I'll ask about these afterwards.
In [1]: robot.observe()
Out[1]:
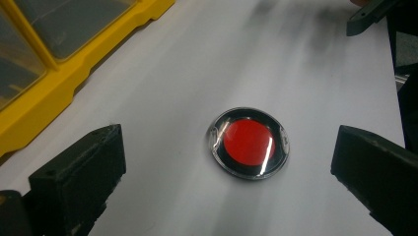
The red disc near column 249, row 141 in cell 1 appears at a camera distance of 16.7 cm.
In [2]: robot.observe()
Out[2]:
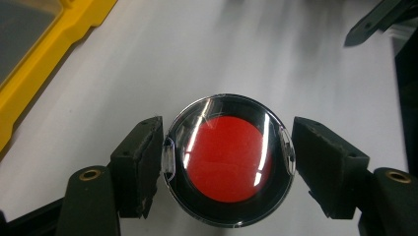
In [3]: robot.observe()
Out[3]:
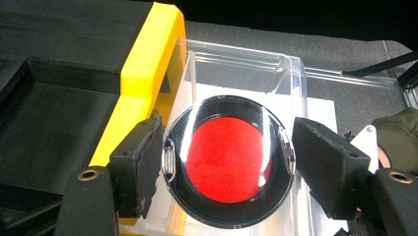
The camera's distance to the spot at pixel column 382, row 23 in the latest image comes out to 122.2 cm.
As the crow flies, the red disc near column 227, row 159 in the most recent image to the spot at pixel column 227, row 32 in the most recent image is 143.4 cm.
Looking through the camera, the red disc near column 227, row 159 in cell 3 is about 8.5 cm away.
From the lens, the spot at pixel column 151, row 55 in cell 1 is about 23.0 cm away.
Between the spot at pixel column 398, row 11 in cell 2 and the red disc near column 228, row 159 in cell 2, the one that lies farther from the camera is the spot at pixel column 398, row 11 in cell 2.
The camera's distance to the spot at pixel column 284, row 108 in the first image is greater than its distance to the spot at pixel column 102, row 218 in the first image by 6.2 cm.
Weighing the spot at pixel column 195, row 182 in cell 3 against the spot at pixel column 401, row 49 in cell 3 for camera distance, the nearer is the spot at pixel column 195, row 182 in cell 3.
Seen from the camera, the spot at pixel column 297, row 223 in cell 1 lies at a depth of 14.5 cm.
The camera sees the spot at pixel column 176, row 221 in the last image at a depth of 8.5 cm.
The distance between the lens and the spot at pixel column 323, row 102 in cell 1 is 20.6 cm.
